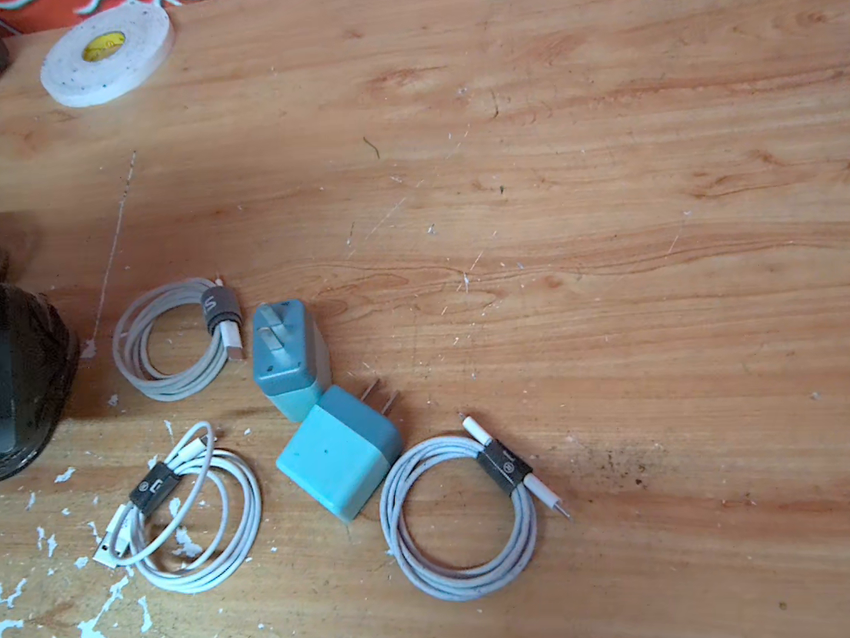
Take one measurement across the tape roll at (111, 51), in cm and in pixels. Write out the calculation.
Actual size ~ 12.4 cm
Edges: (43, 87), (170, 24)
Size in pixels = sqrt((170 - 43)**2 + (87 - 24)**2) = 142 px
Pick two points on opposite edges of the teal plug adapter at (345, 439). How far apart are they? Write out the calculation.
Actual size ~ 4.4 cm
Edges: (309, 412), (387, 471)
Size in pixels = sqrt((387 - 309)**2 + (471 - 412)**2) = 98 px
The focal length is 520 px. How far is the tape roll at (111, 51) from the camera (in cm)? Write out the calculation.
Distance from the camera = focal length * actual size / size in pixels = 520 * 12.4 / 142 = 45.4 cm
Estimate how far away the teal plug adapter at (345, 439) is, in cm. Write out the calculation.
Distance from the camera = focal length * actual size / size in pixels = 520 * 4.4 / 98 = 23.3 cm
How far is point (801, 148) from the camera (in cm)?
29.0
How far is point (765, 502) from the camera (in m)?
0.215
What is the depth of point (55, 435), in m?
0.297
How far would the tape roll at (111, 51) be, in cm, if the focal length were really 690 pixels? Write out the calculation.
Distance from the camera = focal length * actual size / size in pixels = 690 * 12.4 / 142 = 60.3 cm
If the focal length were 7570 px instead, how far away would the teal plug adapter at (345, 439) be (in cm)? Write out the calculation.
Distance from the camera = focal length * actual size / size in pixels = 7570 * 4.4 / 98 = 339.9 cm
